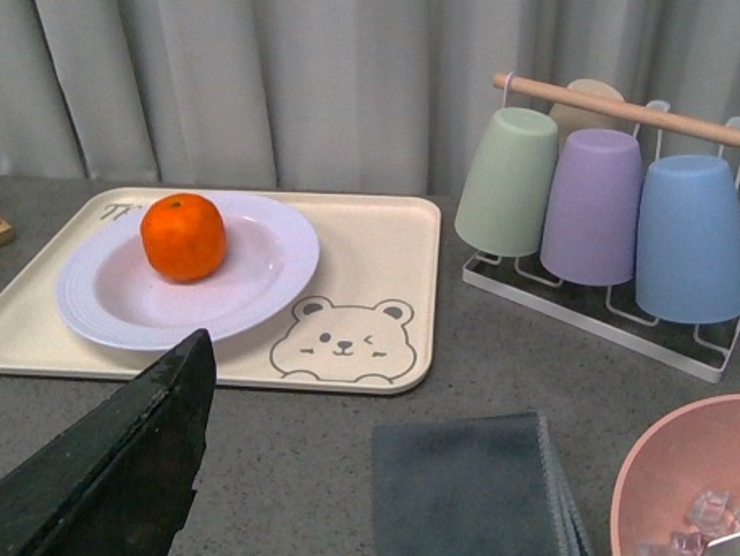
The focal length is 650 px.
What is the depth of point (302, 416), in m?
0.47
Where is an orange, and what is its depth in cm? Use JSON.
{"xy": [181, 225], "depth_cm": 56.2}
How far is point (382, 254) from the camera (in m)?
0.64
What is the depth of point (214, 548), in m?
0.38
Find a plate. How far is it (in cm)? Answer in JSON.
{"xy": [117, 303], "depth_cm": 57.2}
